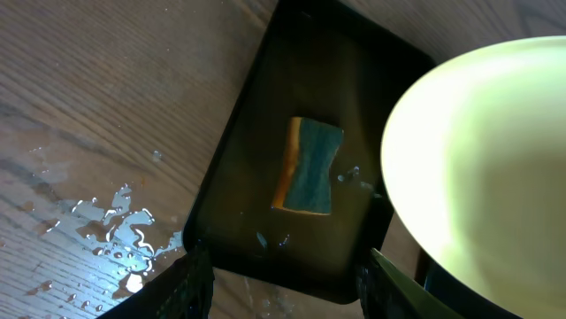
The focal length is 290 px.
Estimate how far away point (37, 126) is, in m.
0.244
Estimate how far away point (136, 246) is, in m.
0.266
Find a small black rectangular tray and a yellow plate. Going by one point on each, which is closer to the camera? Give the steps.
Small black rectangular tray: at (334, 70), depth ≈ 31.2 cm
Yellow plate: at (474, 145), depth ≈ 19.0 cm
Compare the depths: 19.0 < 31.2
Answer: yellow plate
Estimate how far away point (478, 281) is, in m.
0.207
